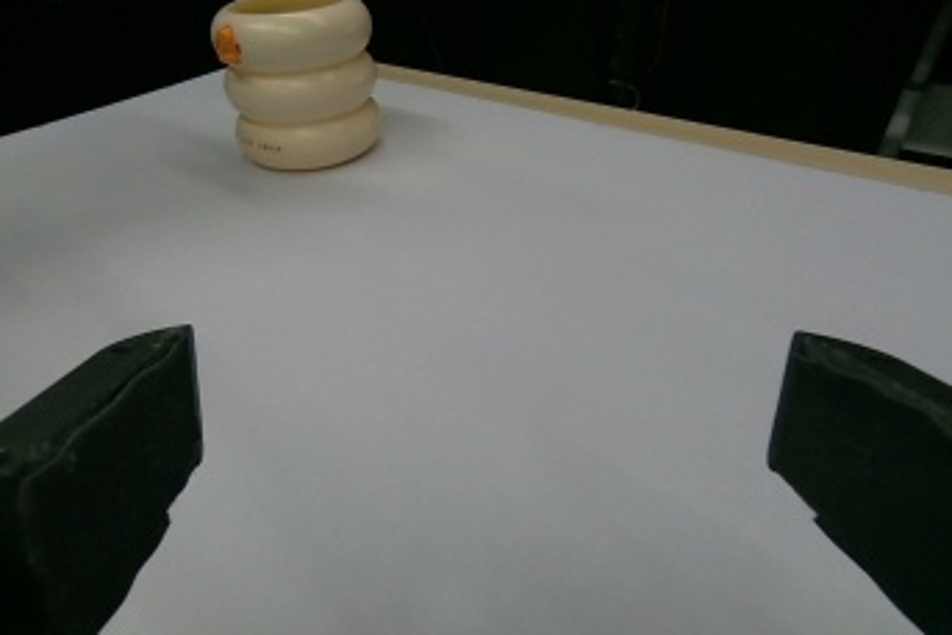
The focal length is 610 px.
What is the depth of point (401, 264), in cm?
31.1
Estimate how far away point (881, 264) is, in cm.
28.2
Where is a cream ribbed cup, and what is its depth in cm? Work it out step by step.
Pixel: (298, 84)
Opposite edges: (226, 89), (375, 71)
Size in pixels = √((375 - 226)² + (89 - 71)²) = 150 px
Physical size ≈ 9.7 cm
Depth = focal length × physical size / size in pixels = 610 × 9.7 / 150 = 39.4 cm
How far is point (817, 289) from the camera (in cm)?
27.0
